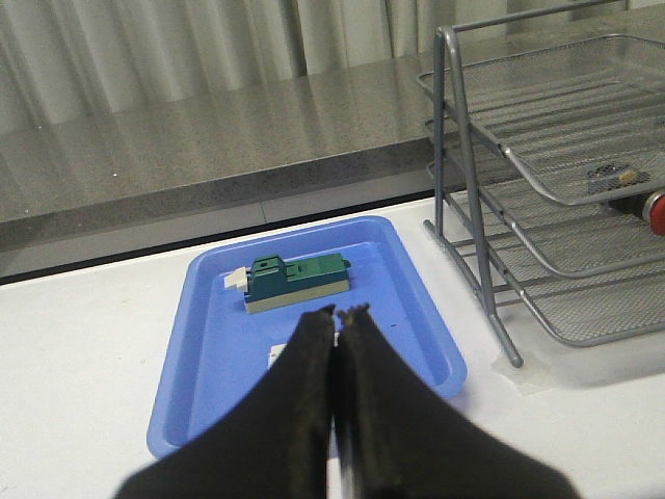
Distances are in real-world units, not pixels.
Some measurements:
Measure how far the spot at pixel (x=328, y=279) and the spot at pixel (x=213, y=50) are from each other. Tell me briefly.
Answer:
Roughly 80.6 cm.
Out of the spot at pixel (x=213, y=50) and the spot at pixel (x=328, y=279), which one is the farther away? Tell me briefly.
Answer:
The spot at pixel (x=213, y=50).
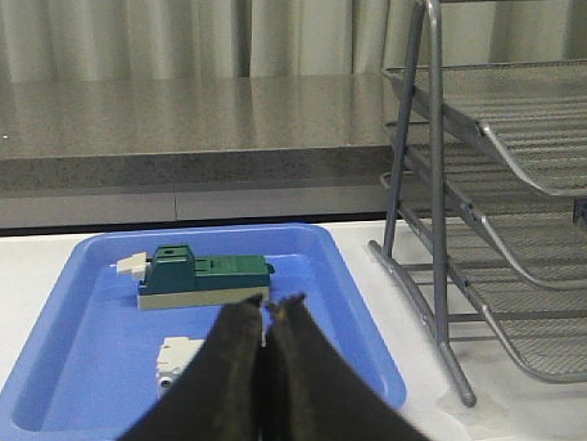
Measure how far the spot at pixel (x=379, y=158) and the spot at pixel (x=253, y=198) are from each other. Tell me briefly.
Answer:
Roughly 15.6 cm.
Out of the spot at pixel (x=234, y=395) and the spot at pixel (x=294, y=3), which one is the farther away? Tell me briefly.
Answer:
The spot at pixel (x=294, y=3).
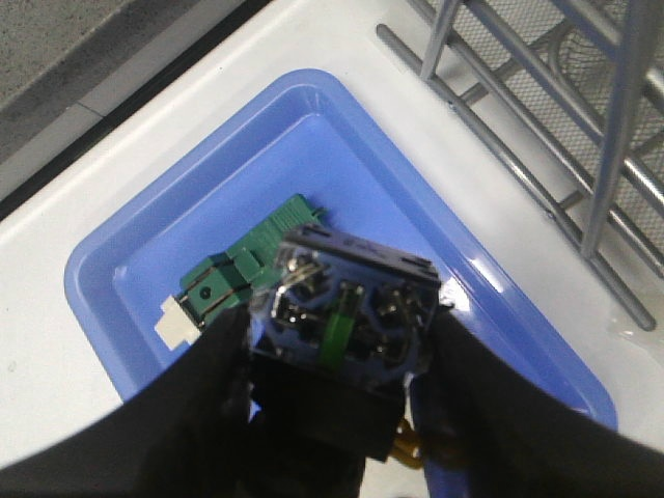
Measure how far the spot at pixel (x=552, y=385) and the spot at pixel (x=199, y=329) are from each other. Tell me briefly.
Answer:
Roughly 22.9 cm.
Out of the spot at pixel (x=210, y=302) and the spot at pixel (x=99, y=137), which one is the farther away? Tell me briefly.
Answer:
The spot at pixel (x=99, y=137).
